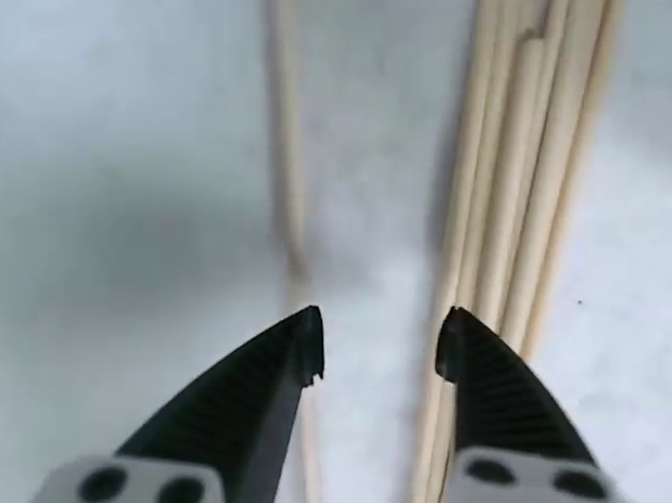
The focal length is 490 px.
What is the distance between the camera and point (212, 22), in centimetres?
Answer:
Roughly 13.3cm from the viewpoint.
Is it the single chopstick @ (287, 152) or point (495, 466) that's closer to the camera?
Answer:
Going with point (495, 466).
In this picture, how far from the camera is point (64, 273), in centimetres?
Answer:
Maybe 14.3cm.
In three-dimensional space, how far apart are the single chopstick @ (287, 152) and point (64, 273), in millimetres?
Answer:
I get 73mm.
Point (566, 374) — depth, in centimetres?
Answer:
About 15.4cm from the camera.
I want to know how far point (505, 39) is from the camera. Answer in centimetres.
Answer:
Approximately 13.7cm.
